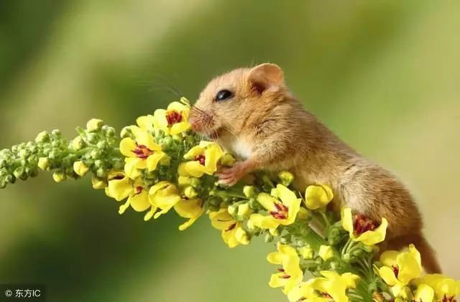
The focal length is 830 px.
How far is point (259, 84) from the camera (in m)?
0.26
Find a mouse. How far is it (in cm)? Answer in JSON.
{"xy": [303, 151], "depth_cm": 24.8}
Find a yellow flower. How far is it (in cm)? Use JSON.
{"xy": [277, 209], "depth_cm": 22.0}
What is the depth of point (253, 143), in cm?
25.3
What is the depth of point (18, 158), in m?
0.23
